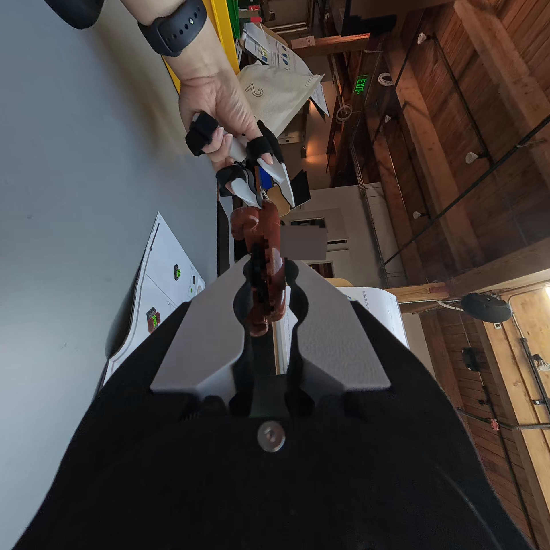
The reddish-brown lego assembly at column 267, row 285 lies at roughly 124 mm from the camera.
The actual distance between the grey table at column 74, row 178 and the spot at column 546, row 396 is close to 3946 mm.
Along the camera's viewing axis, the spot at column 68, row 110 is 186 mm out.
From the lens, the spot at column 7, row 155 is about 140 mm away.
The 3D distance between the spot at column 259, row 318 and the paper bag at column 273, row 89 comes to 612 mm.
